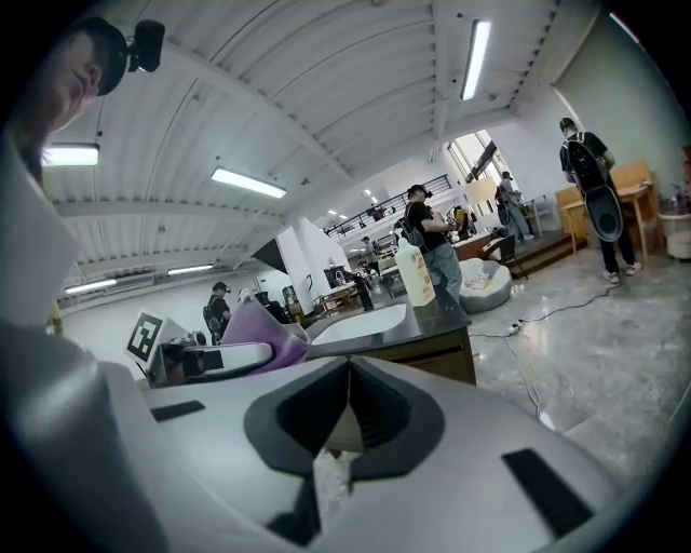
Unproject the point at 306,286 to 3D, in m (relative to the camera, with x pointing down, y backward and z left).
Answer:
(0.235, -4.557, 1.237)

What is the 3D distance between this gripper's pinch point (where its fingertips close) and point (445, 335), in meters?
0.420

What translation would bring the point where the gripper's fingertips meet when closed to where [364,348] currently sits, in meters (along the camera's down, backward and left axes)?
(0.175, -0.401, -0.056)

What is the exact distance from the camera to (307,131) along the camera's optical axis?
1.748 meters

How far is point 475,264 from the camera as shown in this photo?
80.25 inches

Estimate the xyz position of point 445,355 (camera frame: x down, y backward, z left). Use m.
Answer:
(0.230, -0.419, -0.285)

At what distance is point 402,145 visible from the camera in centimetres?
264.4

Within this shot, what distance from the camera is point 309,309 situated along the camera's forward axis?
4.468 m

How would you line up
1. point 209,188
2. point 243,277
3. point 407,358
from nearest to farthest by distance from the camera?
point 407,358, point 209,188, point 243,277

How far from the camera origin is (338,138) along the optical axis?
6.889 ft

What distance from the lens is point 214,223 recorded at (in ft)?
8.937

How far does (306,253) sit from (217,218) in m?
2.007

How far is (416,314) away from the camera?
23.03 inches

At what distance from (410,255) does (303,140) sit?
2.178 m

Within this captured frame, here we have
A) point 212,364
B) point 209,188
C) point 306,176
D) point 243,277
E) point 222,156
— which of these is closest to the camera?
point 212,364

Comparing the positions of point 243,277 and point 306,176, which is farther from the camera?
point 243,277

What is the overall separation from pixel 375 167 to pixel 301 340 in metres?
3.671

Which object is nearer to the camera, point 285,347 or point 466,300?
point 285,347

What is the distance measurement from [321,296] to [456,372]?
10.421 feet

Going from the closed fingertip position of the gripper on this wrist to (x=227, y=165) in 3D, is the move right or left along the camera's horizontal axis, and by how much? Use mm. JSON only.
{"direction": "left", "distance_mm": 1684}

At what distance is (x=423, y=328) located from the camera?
1.508ft

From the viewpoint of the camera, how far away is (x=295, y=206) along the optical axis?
365.2 centimetres

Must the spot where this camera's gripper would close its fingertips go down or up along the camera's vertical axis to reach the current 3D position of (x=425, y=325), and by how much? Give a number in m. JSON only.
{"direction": "down", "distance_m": 0.094}

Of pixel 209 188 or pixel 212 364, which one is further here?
pixel 209 188

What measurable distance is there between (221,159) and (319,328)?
2462 mm

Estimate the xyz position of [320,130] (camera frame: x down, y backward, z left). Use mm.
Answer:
(-2096, -1813, 414)

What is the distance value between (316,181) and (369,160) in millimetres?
1190
